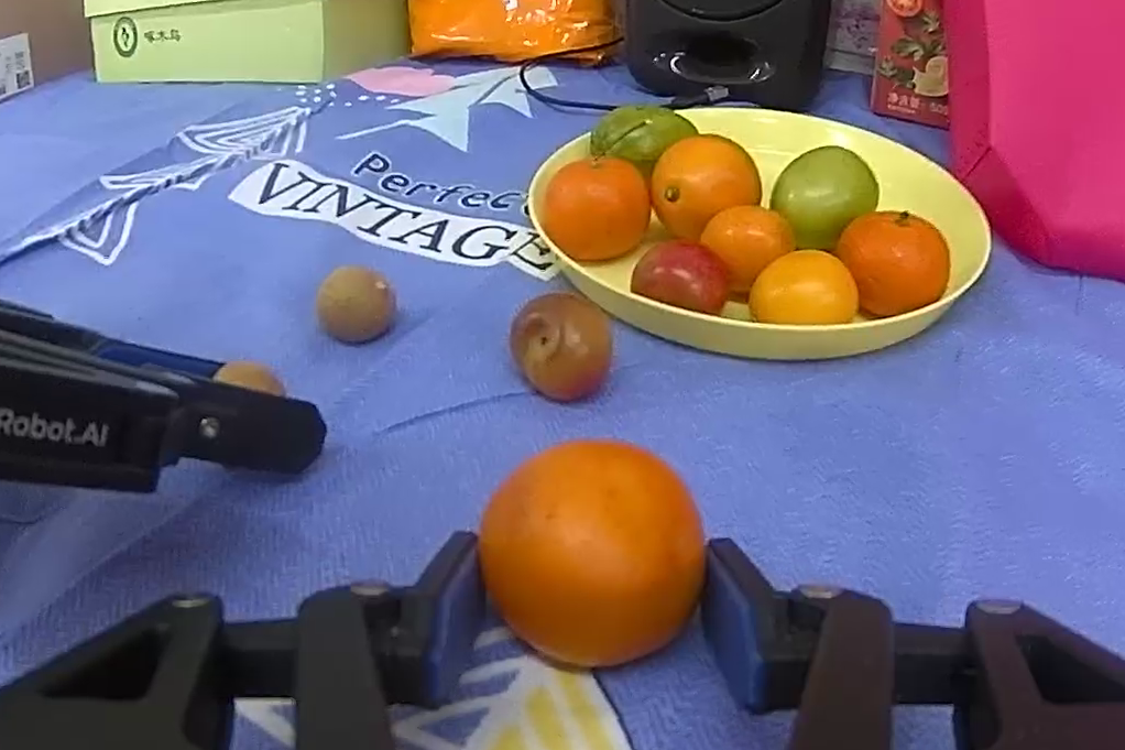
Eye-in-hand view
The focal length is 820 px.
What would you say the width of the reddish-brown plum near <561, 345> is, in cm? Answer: 3.0 cm
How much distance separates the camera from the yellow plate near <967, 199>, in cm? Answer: 30.9 cm
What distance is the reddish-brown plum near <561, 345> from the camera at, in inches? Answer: 9.0 in
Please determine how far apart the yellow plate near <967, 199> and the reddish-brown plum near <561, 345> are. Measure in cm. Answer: 19.3 cm
